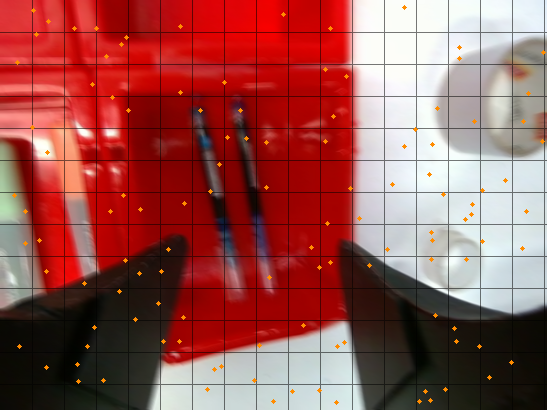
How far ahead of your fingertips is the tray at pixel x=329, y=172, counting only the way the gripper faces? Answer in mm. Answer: 54 mm forward.
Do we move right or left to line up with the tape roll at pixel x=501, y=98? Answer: My answer: right.
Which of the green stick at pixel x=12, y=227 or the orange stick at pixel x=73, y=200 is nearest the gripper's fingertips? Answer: the orange stick
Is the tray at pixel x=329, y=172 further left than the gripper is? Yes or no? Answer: No.
